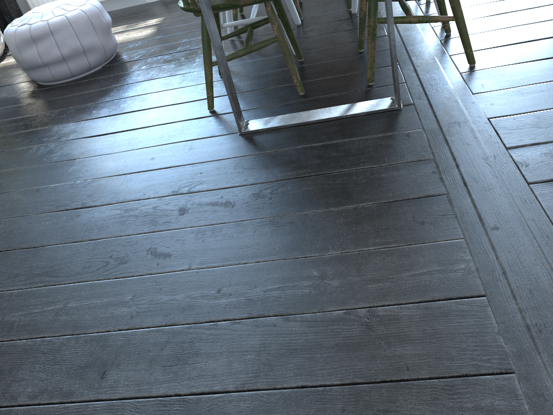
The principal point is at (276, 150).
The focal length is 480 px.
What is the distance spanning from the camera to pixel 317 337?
40.6 inches

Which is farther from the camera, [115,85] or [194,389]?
[115,85]

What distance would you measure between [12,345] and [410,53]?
179cm

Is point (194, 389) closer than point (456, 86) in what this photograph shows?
Yes

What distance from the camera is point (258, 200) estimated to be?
1474 millimetres

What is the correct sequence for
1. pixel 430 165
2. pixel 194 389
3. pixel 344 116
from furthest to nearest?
pixel 344 116 → pixel 430 165 → pixel 194 389

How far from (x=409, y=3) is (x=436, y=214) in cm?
170

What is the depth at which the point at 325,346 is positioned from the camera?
1.01 metres

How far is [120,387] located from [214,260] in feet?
1.25

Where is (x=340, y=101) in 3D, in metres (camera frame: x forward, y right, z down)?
(1.88, 0.25, -0.20)

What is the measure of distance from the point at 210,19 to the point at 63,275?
3.04ft

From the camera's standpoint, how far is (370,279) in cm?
113

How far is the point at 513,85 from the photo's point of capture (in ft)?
5.56

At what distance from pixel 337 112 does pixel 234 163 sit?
433 mm

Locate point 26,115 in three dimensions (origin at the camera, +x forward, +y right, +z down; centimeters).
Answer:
(250, -131, -18)

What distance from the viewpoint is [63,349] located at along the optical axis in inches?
45.5

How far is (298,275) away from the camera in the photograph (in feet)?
3.89

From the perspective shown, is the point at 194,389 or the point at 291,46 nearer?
the point at 194,389

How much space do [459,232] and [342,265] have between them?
1.00ft

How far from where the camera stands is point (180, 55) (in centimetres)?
274

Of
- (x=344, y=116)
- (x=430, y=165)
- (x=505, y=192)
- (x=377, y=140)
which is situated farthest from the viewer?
(x=344, y=116)

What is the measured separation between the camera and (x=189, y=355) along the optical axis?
1063 millimetres

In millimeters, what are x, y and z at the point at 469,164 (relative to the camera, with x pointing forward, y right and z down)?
(1385, 561, 39)
